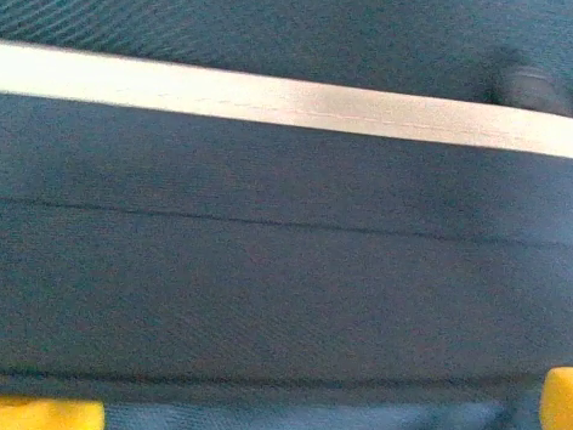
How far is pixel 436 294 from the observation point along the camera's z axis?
12.2 cm

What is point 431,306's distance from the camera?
122 millimetres

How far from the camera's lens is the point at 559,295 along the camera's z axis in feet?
0.414

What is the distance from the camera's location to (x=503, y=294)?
0.125 meters

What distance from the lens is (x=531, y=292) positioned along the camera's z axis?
4.93 inches

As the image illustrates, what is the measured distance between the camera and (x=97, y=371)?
110 millimetres

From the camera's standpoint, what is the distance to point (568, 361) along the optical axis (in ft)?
0.419

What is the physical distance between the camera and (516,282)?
4.91 inches
